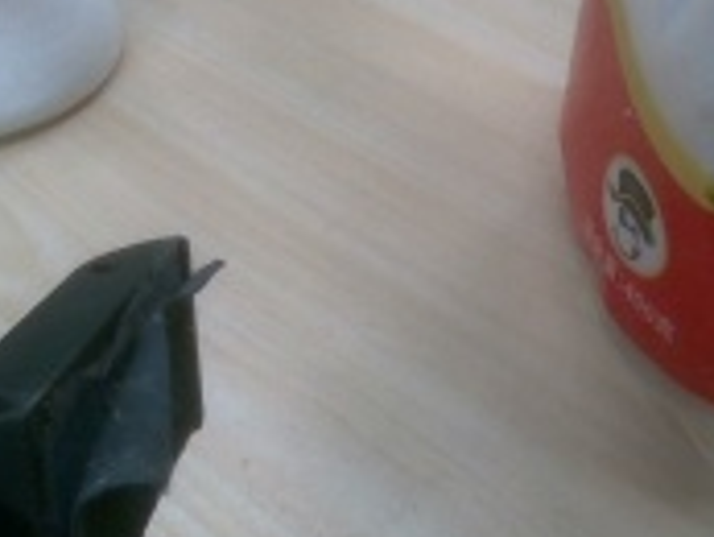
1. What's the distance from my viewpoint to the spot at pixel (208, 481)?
167 millimeters
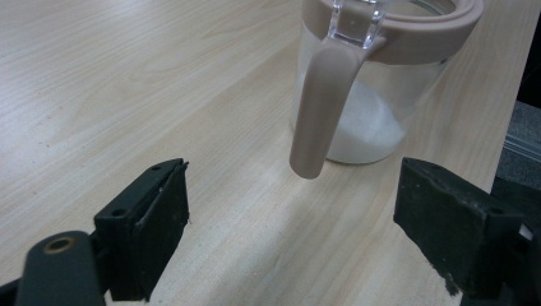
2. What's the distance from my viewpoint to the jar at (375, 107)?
143 millimeters
